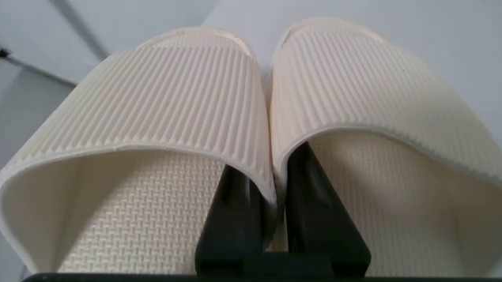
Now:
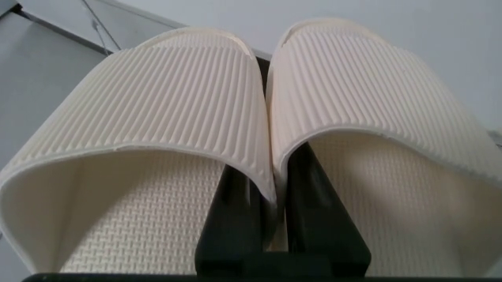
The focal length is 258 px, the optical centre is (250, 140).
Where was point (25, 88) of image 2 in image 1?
[21, 143]
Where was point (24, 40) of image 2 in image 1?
[16, 88]
